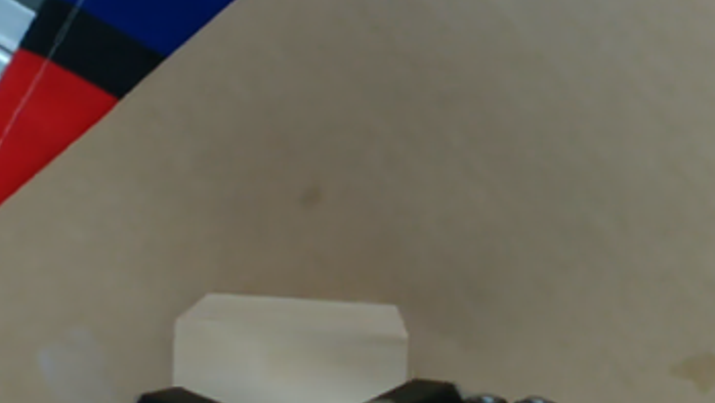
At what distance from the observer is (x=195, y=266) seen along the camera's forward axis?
300mm

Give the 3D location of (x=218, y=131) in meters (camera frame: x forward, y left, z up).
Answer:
(0.300, 0.046, 0.023)

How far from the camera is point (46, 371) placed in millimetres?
301

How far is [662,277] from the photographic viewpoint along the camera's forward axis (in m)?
0.300

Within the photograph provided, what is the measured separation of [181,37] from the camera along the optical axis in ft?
0.992

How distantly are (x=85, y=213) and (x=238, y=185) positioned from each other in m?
0.052

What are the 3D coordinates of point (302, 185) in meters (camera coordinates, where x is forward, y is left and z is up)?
(0.300, 0.018, 0.005)

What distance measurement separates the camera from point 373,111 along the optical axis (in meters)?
0.300

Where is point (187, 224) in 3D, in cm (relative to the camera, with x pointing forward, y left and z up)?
(30.0, 5.6, -0.7)

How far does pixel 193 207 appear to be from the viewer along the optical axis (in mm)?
300

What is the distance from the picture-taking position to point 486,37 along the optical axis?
29.9 centimetres

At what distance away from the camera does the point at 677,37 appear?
299 mm

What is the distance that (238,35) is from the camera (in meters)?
0.300

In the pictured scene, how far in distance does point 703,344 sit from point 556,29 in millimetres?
109

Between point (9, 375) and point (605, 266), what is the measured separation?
196 millimetres

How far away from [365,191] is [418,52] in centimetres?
4.8

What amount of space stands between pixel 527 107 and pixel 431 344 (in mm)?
82

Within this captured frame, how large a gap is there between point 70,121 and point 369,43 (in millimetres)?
103
